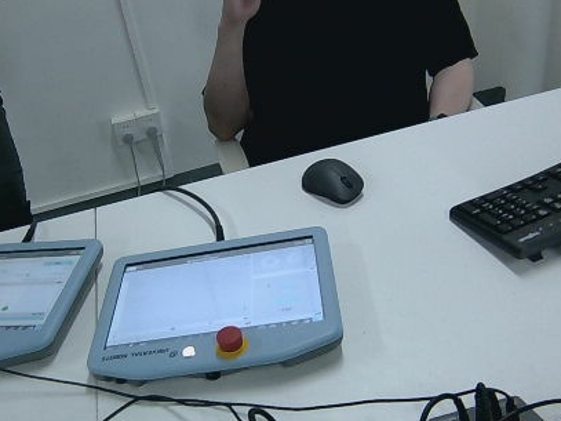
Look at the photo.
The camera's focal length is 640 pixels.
Which is nearer to us in this shot, point (90, 327) or point (343, 112)? -> point (90, 327)
Distance from camera to point (418, 115): does it exceed 200 cm? -> no
Point (520, 245) is how far from the camera? -> approximately 80 cm
Tell me the distance between the camera and point (174, 95). -> approximately 231 cm
i need the depth for point (64, 8) -> approximately 206 cm
